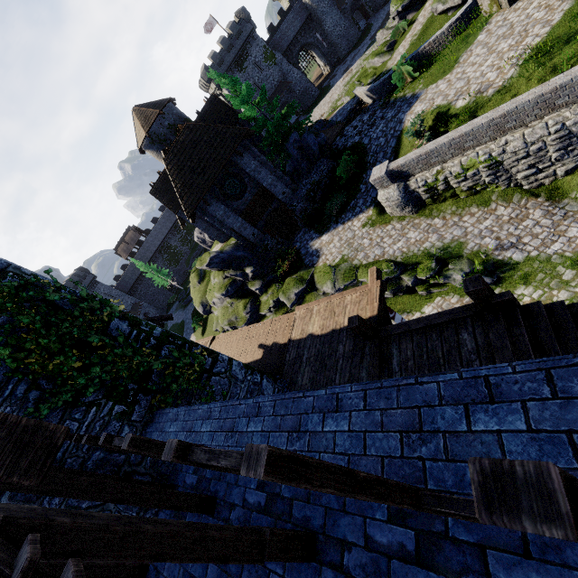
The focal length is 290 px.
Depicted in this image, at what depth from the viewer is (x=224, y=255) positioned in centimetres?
2203

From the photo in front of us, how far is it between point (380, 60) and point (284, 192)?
19.0 meters

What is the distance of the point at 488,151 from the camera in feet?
40.3

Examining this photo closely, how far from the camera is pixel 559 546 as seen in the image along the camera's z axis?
7.30 ft

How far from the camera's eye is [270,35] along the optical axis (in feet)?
174

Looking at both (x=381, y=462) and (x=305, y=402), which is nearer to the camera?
(x=381, y=462)

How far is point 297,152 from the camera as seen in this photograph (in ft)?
68.8

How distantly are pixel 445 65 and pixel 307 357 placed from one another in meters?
17.5

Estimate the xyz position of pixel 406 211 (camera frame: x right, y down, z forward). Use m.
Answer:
(6.58, -4.31, 16.12)

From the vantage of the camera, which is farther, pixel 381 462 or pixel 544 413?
pixel 381 462

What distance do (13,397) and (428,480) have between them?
773 cm

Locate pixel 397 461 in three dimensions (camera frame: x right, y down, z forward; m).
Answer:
(0.92, 1.45, 2.44)

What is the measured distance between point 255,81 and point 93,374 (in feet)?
187

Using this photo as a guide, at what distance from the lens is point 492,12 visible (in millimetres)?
14680

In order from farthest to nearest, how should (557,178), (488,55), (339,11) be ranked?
(339,11)
(488,55)
(557,178)

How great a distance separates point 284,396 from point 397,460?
1788 millimetres

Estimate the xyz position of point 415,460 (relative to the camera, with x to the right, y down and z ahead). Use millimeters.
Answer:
(1027, 1386, 2340)

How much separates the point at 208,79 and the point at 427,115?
151ft

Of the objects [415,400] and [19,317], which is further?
[19,317]

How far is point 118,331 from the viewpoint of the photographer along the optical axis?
292 inches

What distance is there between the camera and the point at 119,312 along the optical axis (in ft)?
24.9

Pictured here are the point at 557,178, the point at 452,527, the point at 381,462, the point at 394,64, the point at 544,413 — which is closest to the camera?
the point at 544,413

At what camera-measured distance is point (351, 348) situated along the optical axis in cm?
880
